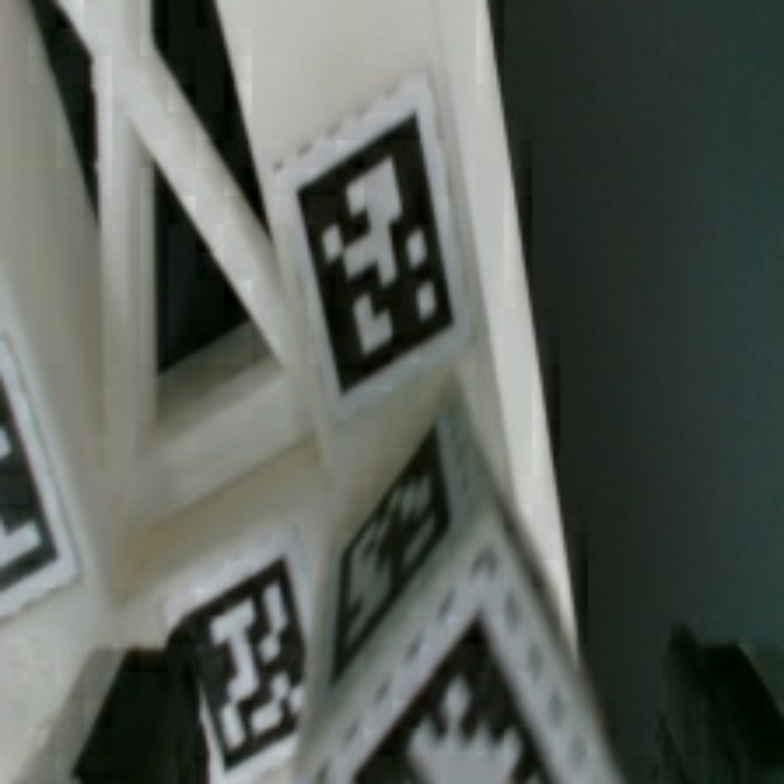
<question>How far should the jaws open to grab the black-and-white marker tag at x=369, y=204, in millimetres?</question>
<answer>23 mm</answer>
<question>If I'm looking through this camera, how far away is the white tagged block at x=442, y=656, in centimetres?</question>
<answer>6.4 cm</answer>
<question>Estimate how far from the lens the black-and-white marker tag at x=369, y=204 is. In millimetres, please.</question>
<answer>83 mm</answer>
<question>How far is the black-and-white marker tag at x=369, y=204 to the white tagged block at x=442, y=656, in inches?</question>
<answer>1.5 in</answer>
